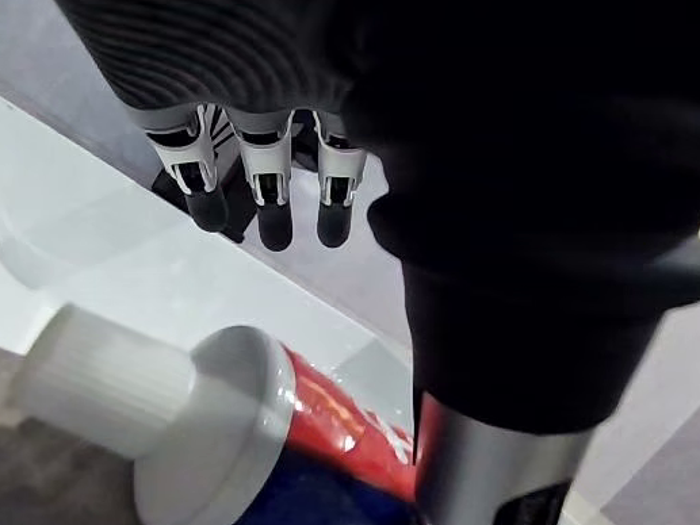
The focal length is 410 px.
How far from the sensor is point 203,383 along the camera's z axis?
81mm

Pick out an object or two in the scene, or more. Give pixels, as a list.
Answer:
- toothpaste (313,428)

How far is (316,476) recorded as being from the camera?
0.256 ft

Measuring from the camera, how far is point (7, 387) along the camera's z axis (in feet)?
0.27

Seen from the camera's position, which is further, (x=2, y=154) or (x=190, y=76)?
(x=2, y=154)

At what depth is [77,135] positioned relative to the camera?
0.40 metres

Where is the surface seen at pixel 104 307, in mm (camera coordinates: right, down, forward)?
(-201, 37, 335)

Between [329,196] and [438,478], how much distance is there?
0.12 metres

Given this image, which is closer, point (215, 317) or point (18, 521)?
point (18, 521)

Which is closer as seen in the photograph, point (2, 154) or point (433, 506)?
point (433, 506)

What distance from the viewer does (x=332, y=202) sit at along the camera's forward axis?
17.8 centimetres

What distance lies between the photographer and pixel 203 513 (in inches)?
2.74

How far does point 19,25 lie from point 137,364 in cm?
43.3

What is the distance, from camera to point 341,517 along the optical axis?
7.9cm

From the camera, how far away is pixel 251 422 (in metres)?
0.08

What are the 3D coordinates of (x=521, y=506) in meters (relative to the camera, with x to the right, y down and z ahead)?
(0.030, 0.043, 0.069)

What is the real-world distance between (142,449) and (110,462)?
15mm

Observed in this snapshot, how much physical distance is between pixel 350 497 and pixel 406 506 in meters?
0.01
